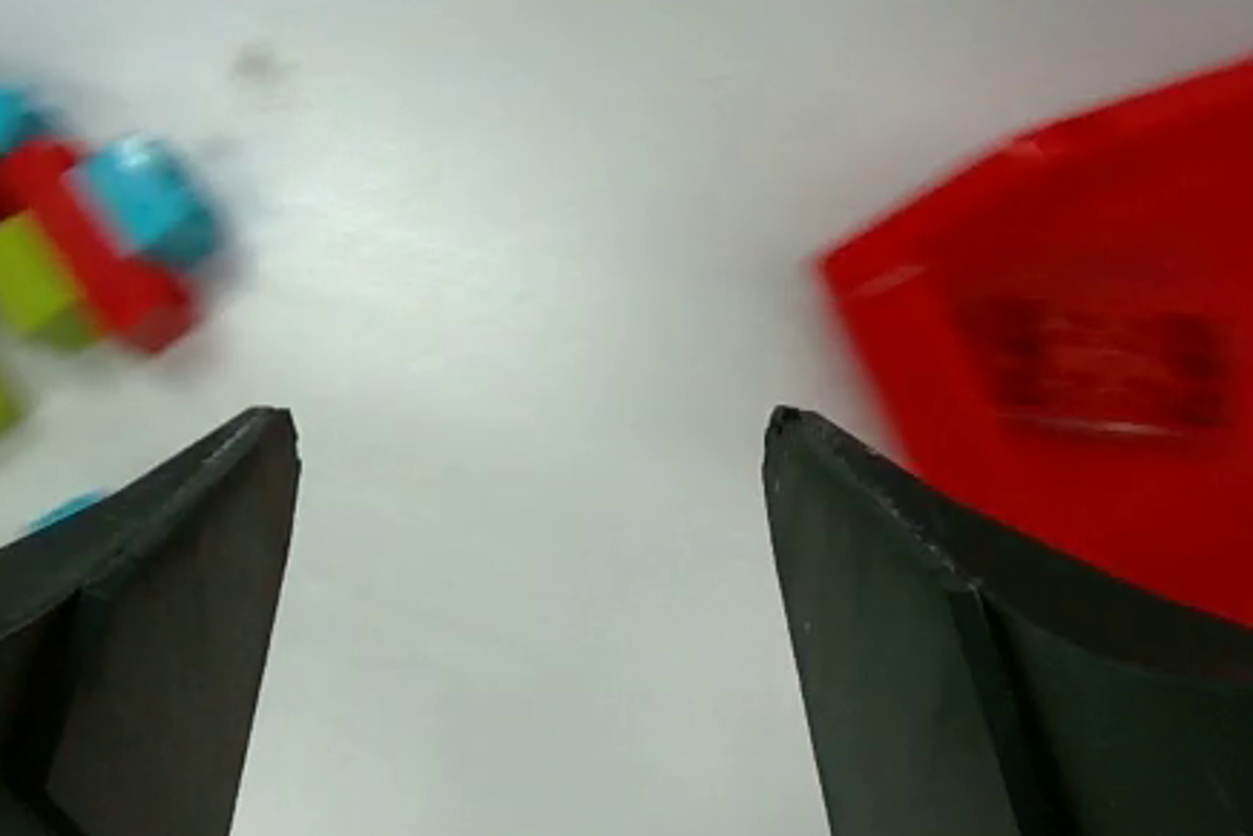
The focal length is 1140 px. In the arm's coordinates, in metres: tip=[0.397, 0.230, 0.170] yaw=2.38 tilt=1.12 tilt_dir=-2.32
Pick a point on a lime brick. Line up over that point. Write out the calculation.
Lime brick: pixel (12, 271)
Going straight down, the gripper lands at: (561, 509)
Error right in the picture ≈ -0.147 m
Error up in the picture ≈ 0.063 m
Picture right, in the arm's axes = (cos(yaw), sin(yaw)) = (cos(2.38), sin(2.38)) = (-0.724, 0.690)
Picture up, in the arm's axes = (-sin(yaw), cos(yaw)) = (-0.690, -0.724)
Move = error right × picture right + error up × picture up = -0.147 × (-0.724, 0.690) + 0.063 × (-0.690, -0.724) = (0.063, -0.147) m
Goal = tip + move = (0.397, 0.230) + (0.063, -0.147) = (0.460, 0.083) m
Distance to move = √(0.063² + (-0.147)²) = 0.160 m
Lined up before the move (within 0.02 m)? 0.160 ≥ 0.02, so no
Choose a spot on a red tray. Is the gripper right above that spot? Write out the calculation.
Red tray: pixel (1156, 334)
Going straight down, the gripper lands at: (561, 509)
Error right in the picture ≈ 0.164 m
Error up in the picture ≈ 0.045 m
Picture right, in the arm's axes = (cos(yaw), sin(yaw)) = (cos(2.38), sin(2.38)) = (-0.724, 0.690)
Picture up, in the arm's axes = (-sin(yaw), cos(yaw)) = (-0.690, -0.724)
Move = error right × picture right + error up × picture up = 0.164 × (-0.724, 0.690) + 0.045 × (-0.690, -0.724) = (-0.150, 0.081) m
Goal = tip + move = (0.397, 0.230) + (-0.150, 0.081) = (0.247, 0.311) m
Distance to move = √((-0.150)² + 0.081²) = 0.170 m
Lined up (within 0.02 m)? 0.170 ≥ 0.02, so no
